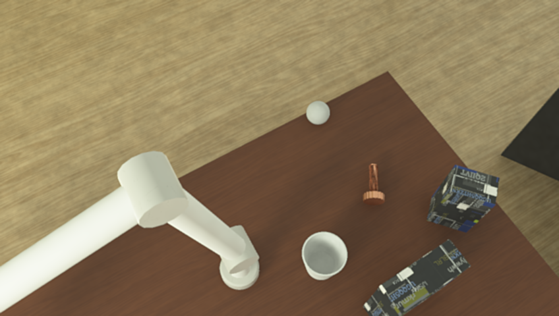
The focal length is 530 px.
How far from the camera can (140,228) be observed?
1185mm

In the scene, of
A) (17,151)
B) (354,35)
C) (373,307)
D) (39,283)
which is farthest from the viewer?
(354,35)

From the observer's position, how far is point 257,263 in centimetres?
112.0

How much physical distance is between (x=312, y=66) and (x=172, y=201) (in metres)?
2.012

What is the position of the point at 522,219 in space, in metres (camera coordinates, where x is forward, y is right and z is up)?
(2.213, 1.013, -0.257)

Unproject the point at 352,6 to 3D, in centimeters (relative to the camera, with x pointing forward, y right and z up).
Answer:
(270.9, 37.2, 77.2)

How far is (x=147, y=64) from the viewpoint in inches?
99.52

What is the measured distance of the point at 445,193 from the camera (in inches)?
42.57

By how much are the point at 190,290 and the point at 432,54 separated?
1902 millimetres

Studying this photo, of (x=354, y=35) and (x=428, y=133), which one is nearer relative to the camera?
(x=428, y=133)

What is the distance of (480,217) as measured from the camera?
3.630 ft

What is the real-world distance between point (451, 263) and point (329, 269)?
0.283 metres

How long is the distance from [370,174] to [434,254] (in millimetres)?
302

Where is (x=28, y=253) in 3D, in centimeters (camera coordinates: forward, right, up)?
(64.1, -30.3, -11.6)

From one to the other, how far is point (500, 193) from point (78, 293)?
1785 millimetres

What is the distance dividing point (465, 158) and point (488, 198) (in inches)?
53.35

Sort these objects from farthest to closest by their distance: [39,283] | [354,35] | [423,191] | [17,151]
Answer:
[354,35] → [17,151] → [423,191] → [39,283]

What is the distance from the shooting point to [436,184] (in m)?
1.246

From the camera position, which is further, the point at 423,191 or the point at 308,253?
the point at 423,191

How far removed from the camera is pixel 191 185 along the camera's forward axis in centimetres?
123.4

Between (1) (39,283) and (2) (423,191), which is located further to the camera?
(2) (423,191)

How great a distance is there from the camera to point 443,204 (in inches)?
43.63

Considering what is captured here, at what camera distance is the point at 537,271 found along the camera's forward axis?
1157 mm
